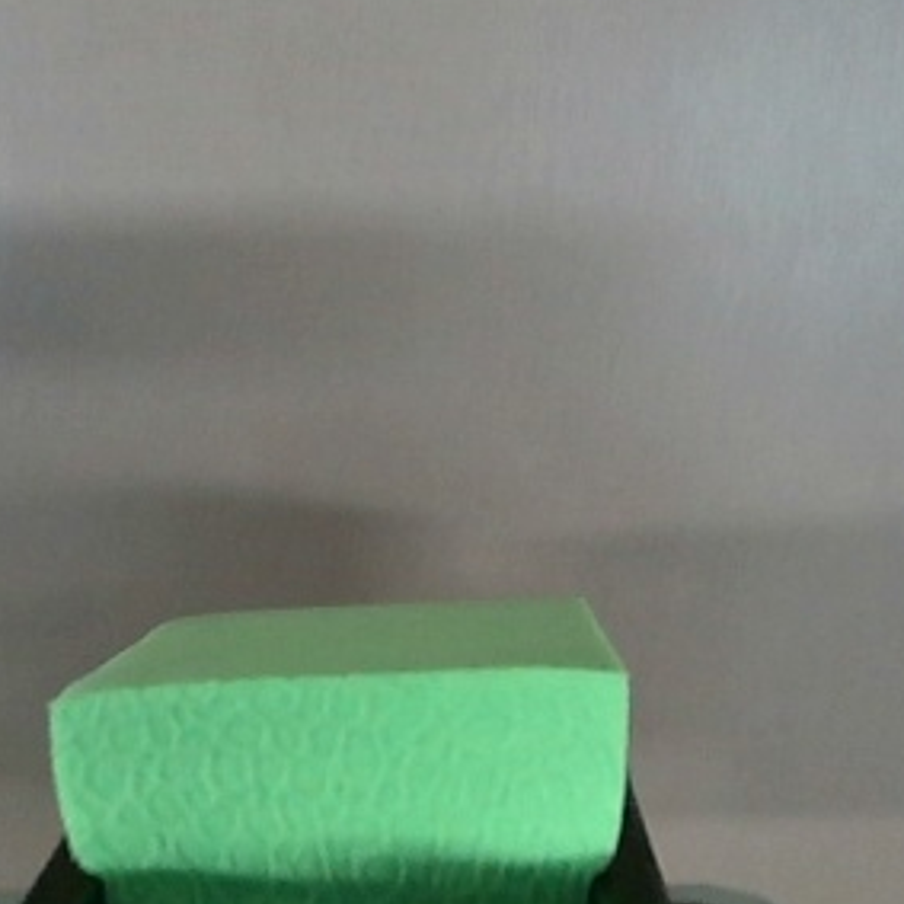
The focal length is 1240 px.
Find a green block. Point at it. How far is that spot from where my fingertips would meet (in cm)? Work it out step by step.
Where the fingertips would meet: pixel (367, 813), depth ≈ 16.4 cm
Green block: pixel (346, 812), depth ≈ 12.4 cm
Forward = object depth − fingertip depth = 12.4 − 16.4 = -4.0 cm
Right of the fingertips ≈ 0.1 cm
Down from the fingertips ≈ -1.4 cm
Straight-line distance = √(forward² + right² + down²) = √((-4.0)² + 0.1² + (-1.4)²) = 4.2 cm
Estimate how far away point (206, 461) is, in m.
0.262
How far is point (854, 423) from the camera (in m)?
0.251
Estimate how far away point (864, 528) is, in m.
0.254
